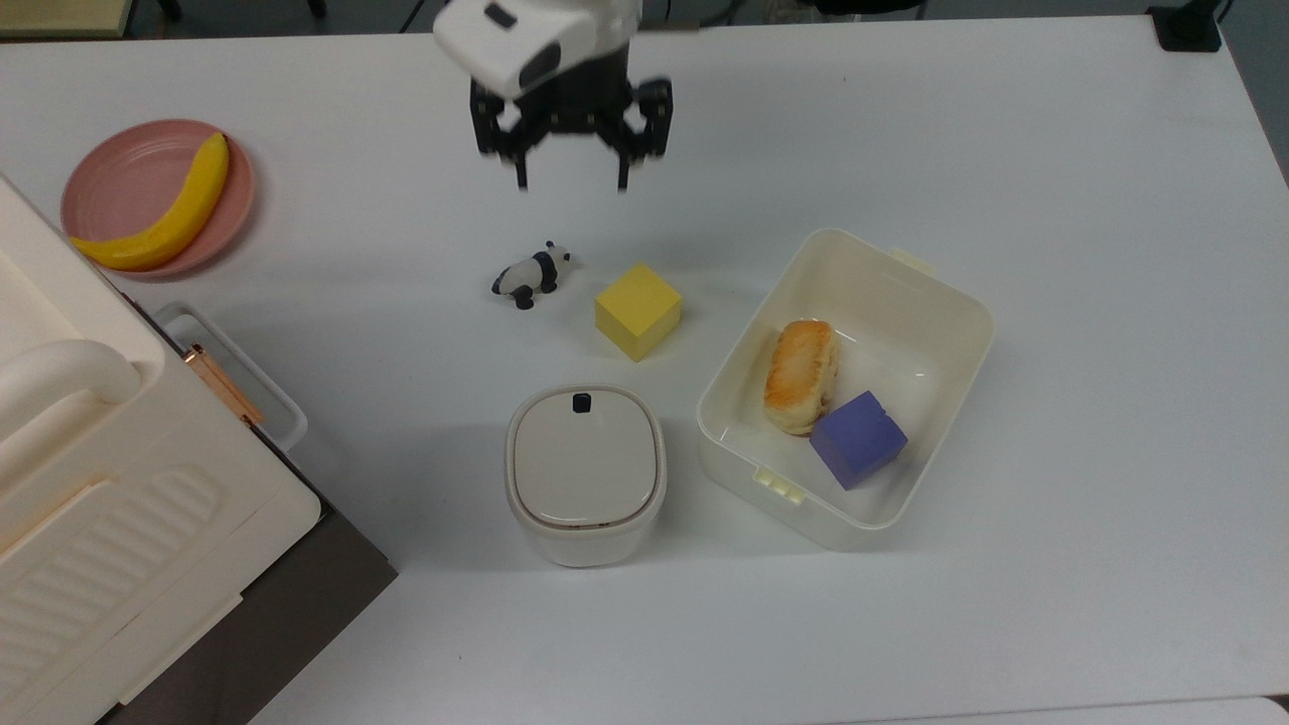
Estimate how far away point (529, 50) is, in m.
0.507
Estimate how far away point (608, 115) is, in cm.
64.0
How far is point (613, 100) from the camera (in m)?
0.627
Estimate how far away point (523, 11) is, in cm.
51.2
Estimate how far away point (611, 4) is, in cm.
51.8
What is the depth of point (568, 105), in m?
0.592
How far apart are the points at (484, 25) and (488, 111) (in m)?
0.120
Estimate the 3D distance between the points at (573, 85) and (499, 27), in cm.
7.5
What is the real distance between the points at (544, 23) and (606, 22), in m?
0.040
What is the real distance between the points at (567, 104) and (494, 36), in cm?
8.9
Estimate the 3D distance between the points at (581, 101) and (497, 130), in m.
0.104
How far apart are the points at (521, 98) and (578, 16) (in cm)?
12.2
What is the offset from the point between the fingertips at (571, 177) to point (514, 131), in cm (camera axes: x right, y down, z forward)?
-3.9, -2.5, -4.6
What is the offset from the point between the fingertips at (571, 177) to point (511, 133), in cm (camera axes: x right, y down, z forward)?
-4.1, -2.3, -4.8
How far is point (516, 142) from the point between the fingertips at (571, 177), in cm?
7.1
